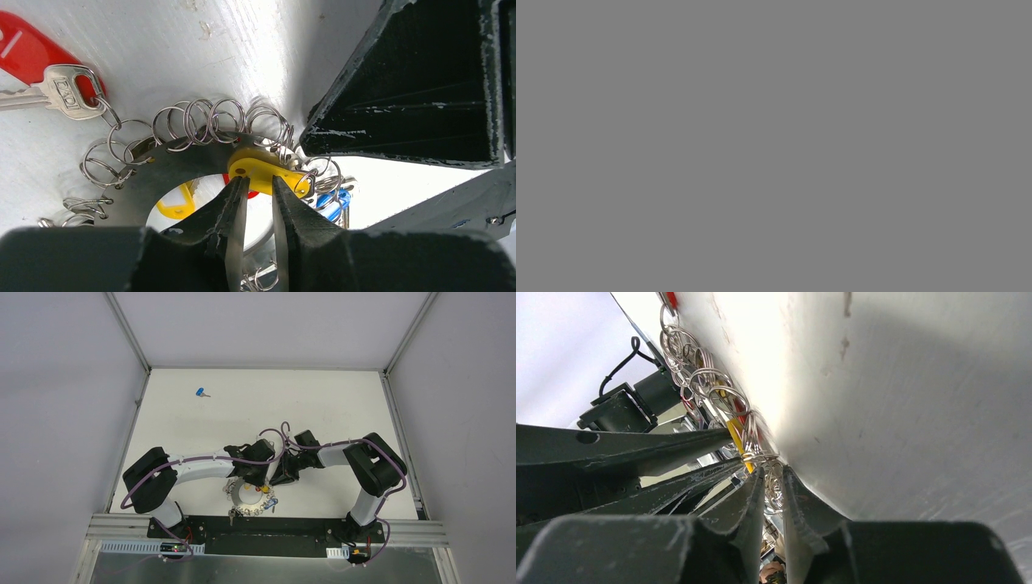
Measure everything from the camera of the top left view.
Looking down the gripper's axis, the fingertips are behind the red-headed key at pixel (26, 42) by 1.6 cm.
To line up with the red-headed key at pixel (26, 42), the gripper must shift left.
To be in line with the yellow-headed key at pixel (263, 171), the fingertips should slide 0.2 cm to the right.
